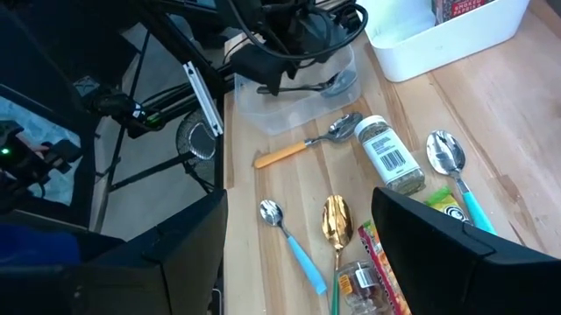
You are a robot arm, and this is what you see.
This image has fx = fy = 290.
**If the camera pans right, will the jar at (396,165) drift toward the middle of the frame?**
yes

**If I poke the jar on its left side, will it slide toward the centre of the photo?**
no

